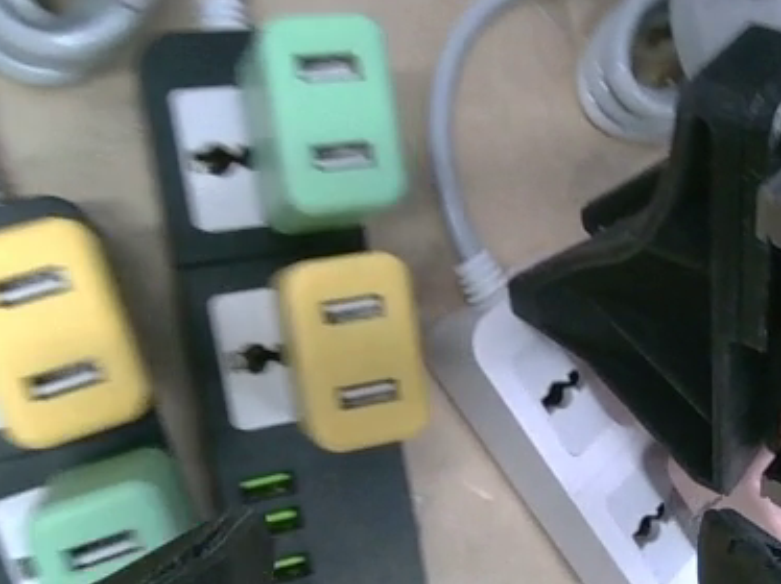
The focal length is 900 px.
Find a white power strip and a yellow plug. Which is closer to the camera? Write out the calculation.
White power strip: at (583, 466), depth: about 26.0 cm
Yellow plug: at (24, 276), depth: about 16.2 cm
Depths: 16.2 < 26.0
Closer: yellow plug
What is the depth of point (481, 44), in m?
0.27
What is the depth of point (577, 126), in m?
0.29
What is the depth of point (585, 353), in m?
0.23
